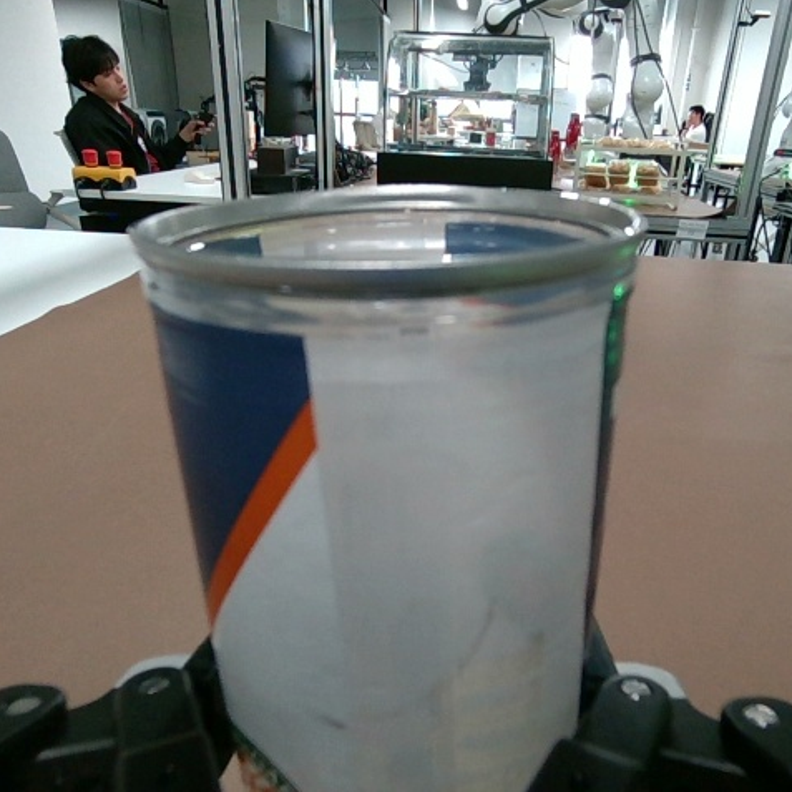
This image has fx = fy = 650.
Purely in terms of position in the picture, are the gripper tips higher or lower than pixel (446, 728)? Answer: higher
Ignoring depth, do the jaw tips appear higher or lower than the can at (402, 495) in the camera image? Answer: lower
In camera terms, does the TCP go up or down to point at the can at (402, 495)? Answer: up
